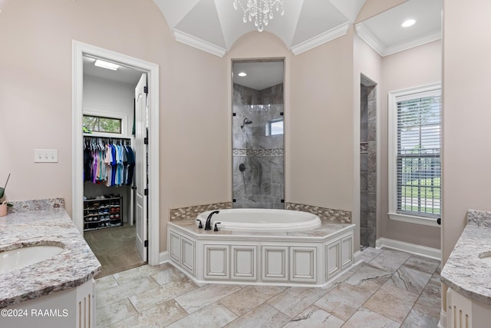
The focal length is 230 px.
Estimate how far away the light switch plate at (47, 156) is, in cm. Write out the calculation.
Opposite edges: (33, 156), (57, 156)
Actual size ≈ 21.8 cm
Size in pixels = 57 − 33 = 24 px
Distance = focal length × actual size / size in pixels = 230 × 21.8 / 24 = 208.9 cm
